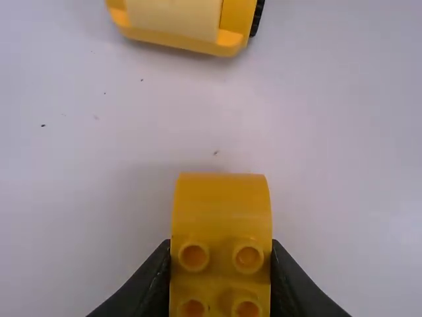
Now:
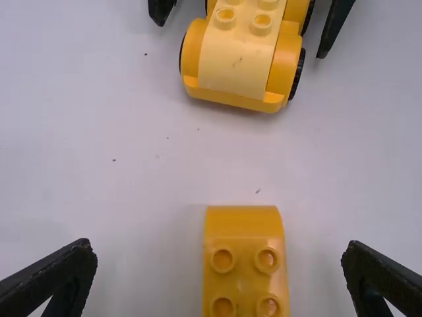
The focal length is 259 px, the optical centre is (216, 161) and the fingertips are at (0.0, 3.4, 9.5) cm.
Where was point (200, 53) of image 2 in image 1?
out of view
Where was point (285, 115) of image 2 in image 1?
[247, 55]
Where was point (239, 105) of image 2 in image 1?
[187, 48]
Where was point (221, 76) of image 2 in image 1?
[157, 12]
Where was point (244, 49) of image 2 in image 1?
out of view
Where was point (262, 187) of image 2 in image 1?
[221, 147]
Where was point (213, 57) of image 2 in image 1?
out of view
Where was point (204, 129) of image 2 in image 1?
[146, 78]
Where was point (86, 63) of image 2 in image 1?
out of view
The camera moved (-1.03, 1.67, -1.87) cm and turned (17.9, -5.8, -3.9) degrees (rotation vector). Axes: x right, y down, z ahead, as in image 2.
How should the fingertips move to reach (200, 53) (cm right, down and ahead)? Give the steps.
Match in image 1: out of view, so can't triangulate
Depth by eye ≈ 12.1 cm
Right of the camera = (x - centre x) * depth / focal length = (200 - 216) * 12.1 / 259 = -0.7 cm
Down from the camera = (y - centre y) * depth / focal length = (53 - 161) * 12.1 / 259 = -5.0 cm
From the fingertips = (right, down, depth) - fingertips = (-0.7, -5.0, 12.1) - (0.0, 3.4, 9.5) = (-0.7, -8.4, 2.6) cm
Between the fingers? no
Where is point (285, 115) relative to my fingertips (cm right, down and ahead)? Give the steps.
Match in image 1: (247, 55)
Lens distortion: small
With the camera's turn undone = (247, 55) rotated by (-17.9, 5.8, 3.9) degrees = (275, 143)
Shift in y = 143 - 115 = 28 px
Pixels from centre = 143 - 161 = -18 px
Depth = (focal length * move down - pixels from centre * move ahead) / shift = (259 * 1.67 - (-18) * (-1.87)) / 28 = (432.53 - 33.66) / 28 = 398.87 / 28 = 14.2 cm
Right of the camera = (x - centre x) * depth / focal length = (285 - 216) * 14.2 / 259 = 3.8 cm
Down from the camera = (y - centre y) * depth / focal length = (115 - 161) * 14.2 / 259 = -2.5 cm
From the fingertips = (right, down, depth) - fingertips = (3.8, -2.5, 14.2) - (0.0, 3.4, 9.5) = (3.8, -5.9, 4.7) cm
Between the fingers? no
